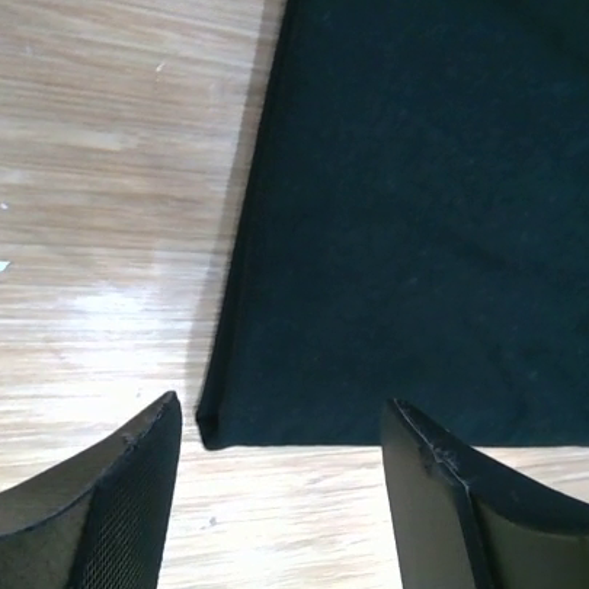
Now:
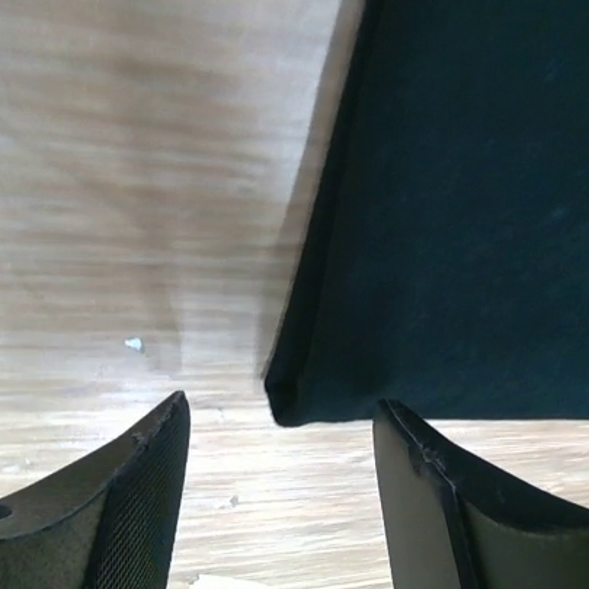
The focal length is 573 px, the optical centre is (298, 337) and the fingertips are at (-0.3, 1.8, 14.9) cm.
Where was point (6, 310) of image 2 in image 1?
[37, 368]
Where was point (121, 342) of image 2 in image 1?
[118, 390]
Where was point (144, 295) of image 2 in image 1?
[133, 353]
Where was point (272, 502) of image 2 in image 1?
[244, 522]
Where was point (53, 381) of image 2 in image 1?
[67, 423]
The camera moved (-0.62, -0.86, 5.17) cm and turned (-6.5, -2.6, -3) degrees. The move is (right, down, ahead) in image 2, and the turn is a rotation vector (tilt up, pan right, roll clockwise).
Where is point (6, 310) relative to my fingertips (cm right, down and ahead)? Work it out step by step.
Match in image 1: (37, 368)
Lens distortion: small
Corrected for the turn = (37, 368) rotated by (6.5, 2.6, 3) degrees = (68, 290)
Parallax in x = 68 - 6 = 62 px
Pixels from centre = 68 - 298 = -230 px
Depth = (focal length * move right - pixels from centre * move ahead) / parallax = (573 * (-0.62) - (-230) * 5.17) / 62 = (-355.26 - (-1189.1)) / 62 = 833.84 / 62 = 13.4 cm
Right of the camera = (x - centre x) * depth / focal length = (6 - 298) * 13.4 / 573 = -6.8 cm
Down from the camera = (y - centre y) * depth / focal length = (310 - 337) * 13.4 / 573 = -0.6 cm
From the fingertips = (right, down, depth) - fingertips = (-6.8, -0.6, 13.4) - (-0.3, 1.8, 14.9) = (-6.5, -2.4, -1.5) cm
Would the fingertips close on that exact spot? no
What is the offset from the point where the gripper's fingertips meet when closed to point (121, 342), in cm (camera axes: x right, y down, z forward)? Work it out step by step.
Match in image 1: (118, 390)
Lens distortion: small
Corrected for the turn = (118, 390) rotated by (6.5, 2.6, 3) degrees = (146, 316)
Parallax in y = 316 - 342 = -26 px
Pixels from centre = 316 - 337 = -21 px
Depth = (focal length * move down - pixels from centre * move ahead) / parallax = (573 * (-0.86) - (-21) * 5.17) / (-26) = (-492.78 - (-108.57)) / (-26) = -384.21 / (-26) = 14.8 cm
Right of the camera = (x - centre x) * depth / focal length = (121 - 298) * 14.8 / 573 = -4.6 cm
Down from the camera = (y - centre y) * depth / focal length = (342 - 337) * 14.8 / 573 = 0.1 cm
From the fingertips = (right, down, depth) - fingertips = (-4.6, 0.1, 14.8) - (-0.3, 1.8, 14.9) = (-4.3, -1.7, -0.1) cm
Would the fingertips close on that exact spot? maybe
